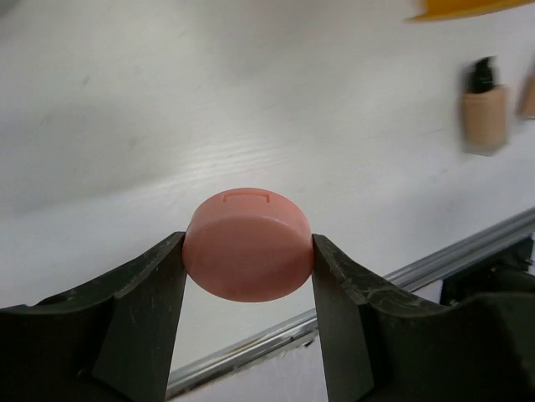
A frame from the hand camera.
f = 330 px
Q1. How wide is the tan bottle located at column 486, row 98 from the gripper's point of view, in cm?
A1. 4.3

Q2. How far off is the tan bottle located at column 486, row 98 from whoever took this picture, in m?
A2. 0.328

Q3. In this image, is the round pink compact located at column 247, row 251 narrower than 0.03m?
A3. no

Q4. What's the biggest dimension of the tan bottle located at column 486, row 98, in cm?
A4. 9.9

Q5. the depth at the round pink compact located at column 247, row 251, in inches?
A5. 5.1

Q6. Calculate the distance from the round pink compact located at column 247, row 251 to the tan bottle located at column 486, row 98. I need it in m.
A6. 0.331

